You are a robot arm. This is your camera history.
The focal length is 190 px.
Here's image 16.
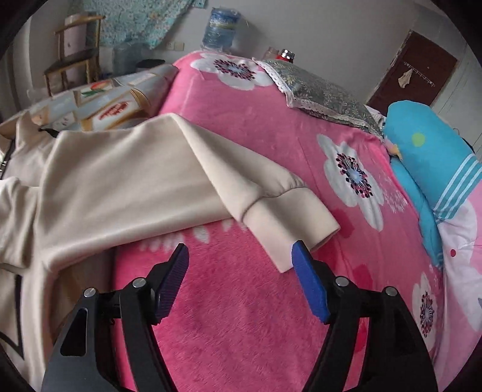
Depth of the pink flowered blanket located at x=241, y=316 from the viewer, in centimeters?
13.4 centimetres

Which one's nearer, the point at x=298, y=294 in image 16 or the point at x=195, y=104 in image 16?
the point at x=298, y=294 in image 16

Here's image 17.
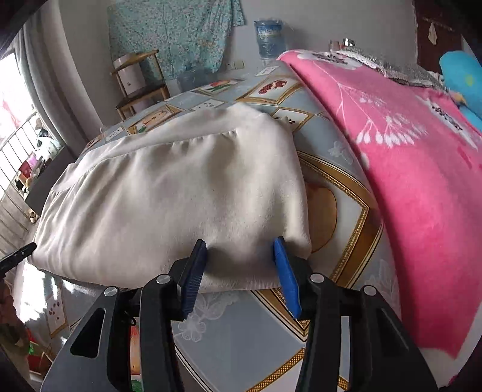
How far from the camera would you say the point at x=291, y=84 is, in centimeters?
30.0 centimetres

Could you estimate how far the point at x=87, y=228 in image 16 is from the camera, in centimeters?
13.7 centimetres

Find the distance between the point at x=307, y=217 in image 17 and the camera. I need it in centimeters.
12.6 centimetres

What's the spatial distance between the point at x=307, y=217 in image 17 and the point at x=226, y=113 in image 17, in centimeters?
20.5 centimetres

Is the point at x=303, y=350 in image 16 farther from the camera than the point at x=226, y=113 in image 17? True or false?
false

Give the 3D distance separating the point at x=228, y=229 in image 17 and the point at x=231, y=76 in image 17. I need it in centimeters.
191.8 centimetres

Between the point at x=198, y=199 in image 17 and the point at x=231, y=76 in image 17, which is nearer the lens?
the point at x=198, y=199 in image 17

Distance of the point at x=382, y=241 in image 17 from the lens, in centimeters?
11.0 centimetres

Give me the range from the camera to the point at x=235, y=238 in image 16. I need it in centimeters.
17.6 centimetres

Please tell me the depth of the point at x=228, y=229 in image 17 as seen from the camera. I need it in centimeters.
13.0 centimetres

